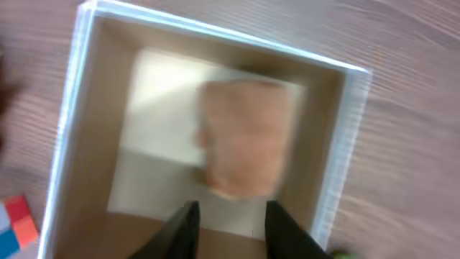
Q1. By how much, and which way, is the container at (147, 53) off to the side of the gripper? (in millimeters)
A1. Left by 85 millimeters

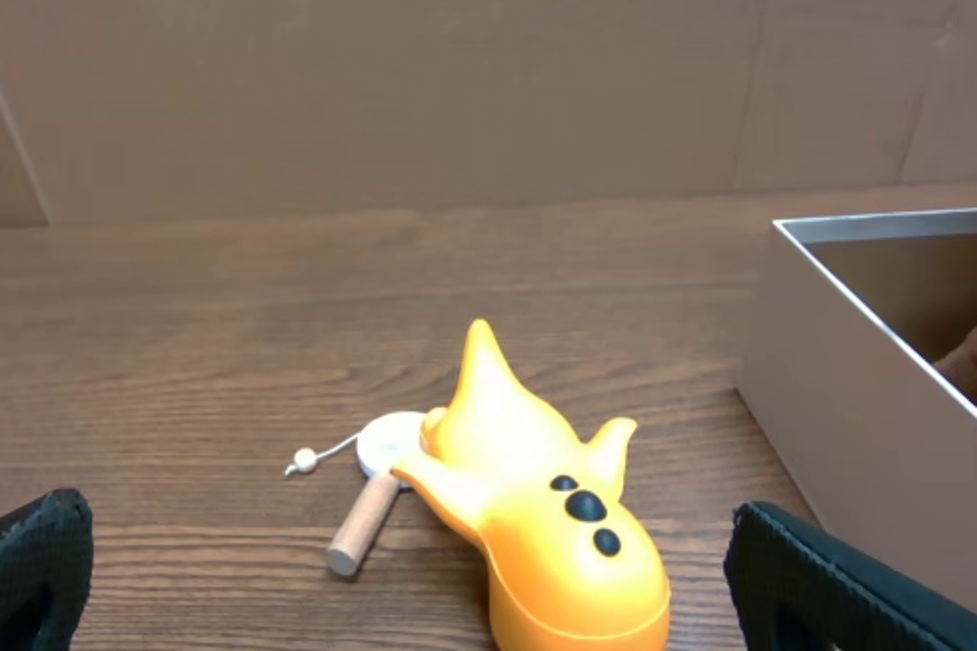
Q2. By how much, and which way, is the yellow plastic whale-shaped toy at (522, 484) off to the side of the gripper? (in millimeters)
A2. Right by 40 millimeters

